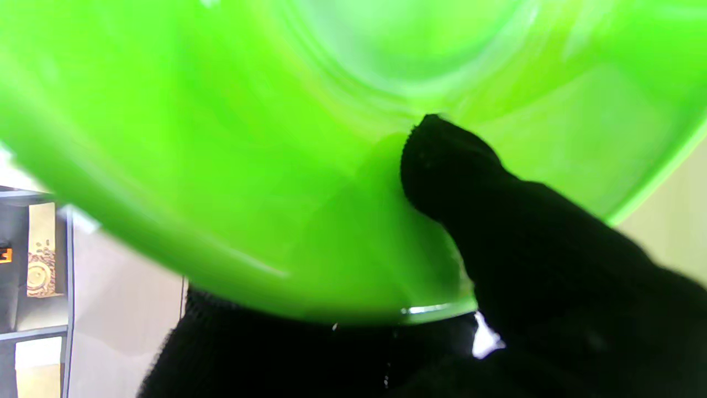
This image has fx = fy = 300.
> Depth of the spot at [35, 307] from the viewer?
Options: 291 mm | 502 mm | 1495 mm | 866 mm
502 mm
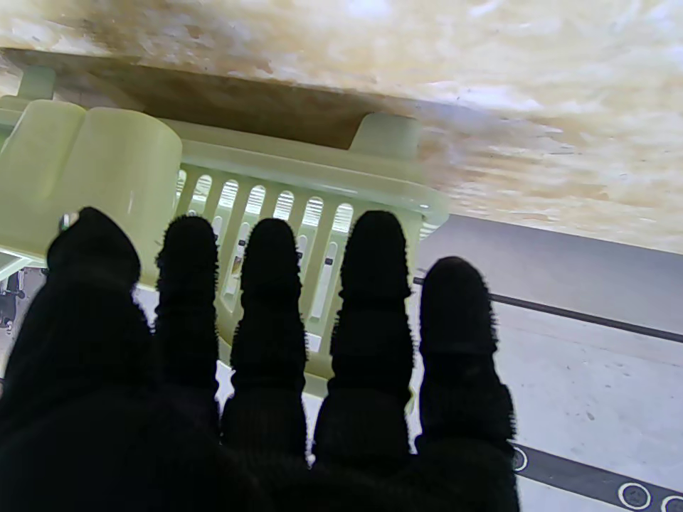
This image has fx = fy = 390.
> Depth of the spot at [290, 382] from the viewer?
Options: 58 mm | 106 mm
106 mm
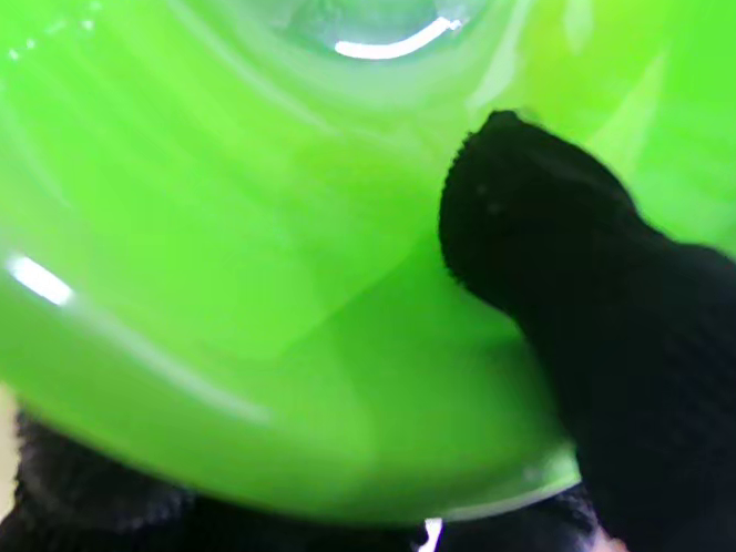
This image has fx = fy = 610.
> Depth of the spot at [293, 499] from the viewer?
Options: 81 mm | 42 mm | 305 mm | 157 mm
81 mm
